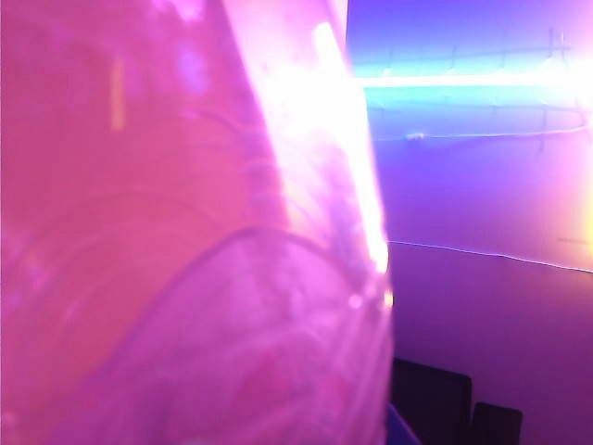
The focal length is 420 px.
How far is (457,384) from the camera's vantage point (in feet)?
4.777

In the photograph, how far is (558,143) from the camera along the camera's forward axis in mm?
1473

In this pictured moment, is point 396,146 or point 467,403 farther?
point 396,146

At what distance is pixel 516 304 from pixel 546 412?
1.297 feet

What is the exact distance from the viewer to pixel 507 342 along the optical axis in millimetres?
1577

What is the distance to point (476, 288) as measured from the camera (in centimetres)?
160.6

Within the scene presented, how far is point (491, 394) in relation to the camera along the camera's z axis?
160.2 centimetres

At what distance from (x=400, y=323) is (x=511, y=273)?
46.1cm

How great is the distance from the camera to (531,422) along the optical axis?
154.4cm

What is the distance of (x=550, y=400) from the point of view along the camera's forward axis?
1.521 metres

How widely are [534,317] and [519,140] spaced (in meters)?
0.643

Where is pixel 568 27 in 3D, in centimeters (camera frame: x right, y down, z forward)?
(89.5, -65.1, 141.3)

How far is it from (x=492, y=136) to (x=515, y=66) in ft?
0.814

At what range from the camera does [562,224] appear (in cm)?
149.2

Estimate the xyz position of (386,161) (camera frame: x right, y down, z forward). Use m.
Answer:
(0.340, -0.238, 1.684)

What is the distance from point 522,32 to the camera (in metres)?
1.462

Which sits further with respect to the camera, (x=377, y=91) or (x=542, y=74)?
(x=377, y=91)

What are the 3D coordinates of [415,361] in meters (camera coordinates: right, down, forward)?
(0.460, 0.566, 1.711)

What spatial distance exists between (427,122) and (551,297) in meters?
0.775

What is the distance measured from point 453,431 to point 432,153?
0.983 m
